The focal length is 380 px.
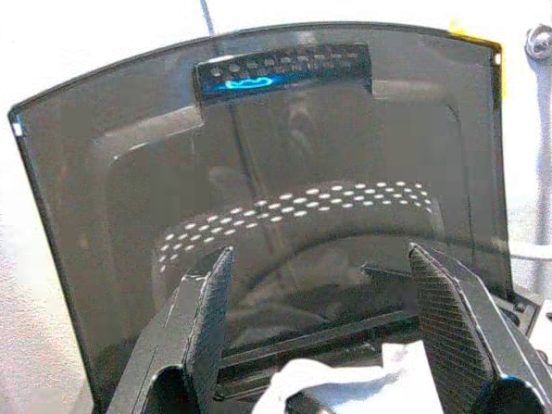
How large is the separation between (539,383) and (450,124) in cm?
34.3

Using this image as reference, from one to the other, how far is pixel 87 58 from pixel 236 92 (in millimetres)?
231

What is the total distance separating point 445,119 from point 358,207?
11.8cm

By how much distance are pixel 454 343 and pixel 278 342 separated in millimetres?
320

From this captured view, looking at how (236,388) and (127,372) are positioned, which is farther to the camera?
(236,388)

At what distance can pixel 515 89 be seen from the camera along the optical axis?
1.921ft

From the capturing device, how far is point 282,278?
1.202ft

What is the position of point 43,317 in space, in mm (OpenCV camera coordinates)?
(-306, 146, 491)

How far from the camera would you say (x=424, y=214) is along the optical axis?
38.1cm

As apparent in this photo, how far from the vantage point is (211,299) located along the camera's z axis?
3.33 inches

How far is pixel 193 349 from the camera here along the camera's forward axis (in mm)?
71

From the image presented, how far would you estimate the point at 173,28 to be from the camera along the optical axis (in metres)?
0.438

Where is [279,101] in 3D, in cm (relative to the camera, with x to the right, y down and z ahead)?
(0.3, -9.0, 32.2)

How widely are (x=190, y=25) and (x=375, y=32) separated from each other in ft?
0.749

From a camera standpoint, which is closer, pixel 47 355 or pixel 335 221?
pixel 335 221

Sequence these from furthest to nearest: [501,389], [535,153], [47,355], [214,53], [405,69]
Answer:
[535,153]
[47,355]
[405,69]
[214,53]
[501,389]

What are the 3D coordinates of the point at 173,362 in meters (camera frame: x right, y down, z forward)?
(-0.018, 0.028, 0.067)

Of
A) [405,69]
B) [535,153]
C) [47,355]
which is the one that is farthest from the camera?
[535,153]

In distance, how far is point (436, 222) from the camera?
1.266 feet

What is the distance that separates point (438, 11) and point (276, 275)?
1.415 feet

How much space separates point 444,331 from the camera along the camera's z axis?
0.085 meters

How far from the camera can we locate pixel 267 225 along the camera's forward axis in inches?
13.76

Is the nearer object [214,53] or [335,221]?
[214,53]
